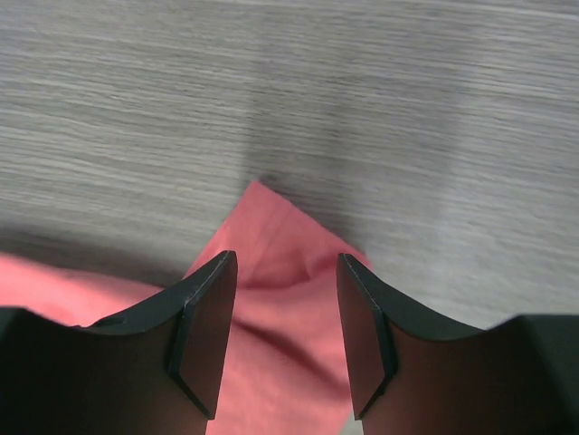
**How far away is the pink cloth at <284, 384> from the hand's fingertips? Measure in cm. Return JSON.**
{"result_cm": 6.4}

